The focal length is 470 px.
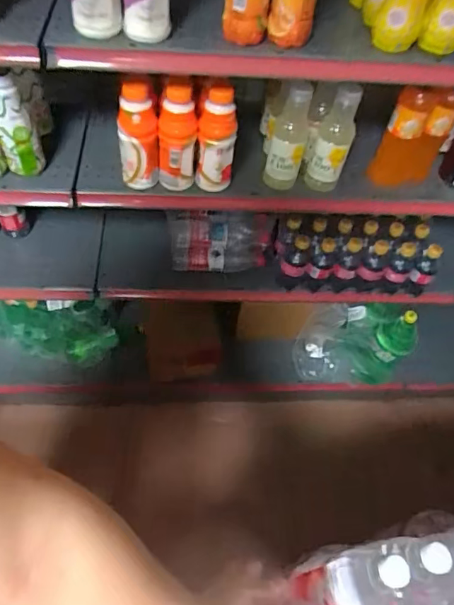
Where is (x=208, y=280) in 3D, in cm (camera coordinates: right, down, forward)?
(-4.8, -5.6, 117.9)

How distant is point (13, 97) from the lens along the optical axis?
0.738 meters

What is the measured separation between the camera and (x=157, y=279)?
120.1cm

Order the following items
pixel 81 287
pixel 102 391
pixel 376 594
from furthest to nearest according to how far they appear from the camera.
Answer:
pixel 102 391, pixel 81 287, pixel 376 594

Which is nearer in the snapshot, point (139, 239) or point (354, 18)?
point (354, 18)

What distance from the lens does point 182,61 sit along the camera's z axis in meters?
0.638

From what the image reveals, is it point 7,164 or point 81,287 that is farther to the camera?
point 81,287

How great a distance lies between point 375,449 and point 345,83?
1.413 meters

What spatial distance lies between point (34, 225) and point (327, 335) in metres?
0.876

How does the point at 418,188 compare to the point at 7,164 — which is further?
the point at 418,188

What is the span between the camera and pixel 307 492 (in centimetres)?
184.2

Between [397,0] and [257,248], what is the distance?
62.4 cm

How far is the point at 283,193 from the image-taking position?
93.1 cm

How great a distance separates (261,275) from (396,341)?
42.2cm

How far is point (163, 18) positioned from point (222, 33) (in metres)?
0.090

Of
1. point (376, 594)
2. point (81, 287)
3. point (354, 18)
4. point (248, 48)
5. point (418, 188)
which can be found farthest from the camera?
point (81, 287)

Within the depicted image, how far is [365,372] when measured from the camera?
1444 millimetres

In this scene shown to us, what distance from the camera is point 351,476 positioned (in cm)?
181.4

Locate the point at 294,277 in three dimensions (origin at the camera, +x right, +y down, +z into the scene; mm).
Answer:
(157, -61, 1118)

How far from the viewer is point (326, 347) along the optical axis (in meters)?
1.424

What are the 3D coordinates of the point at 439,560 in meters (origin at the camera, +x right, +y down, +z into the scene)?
(0.251, 0.305, 0.599)

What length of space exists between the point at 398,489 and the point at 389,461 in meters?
0.101

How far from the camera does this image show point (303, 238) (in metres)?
1.067
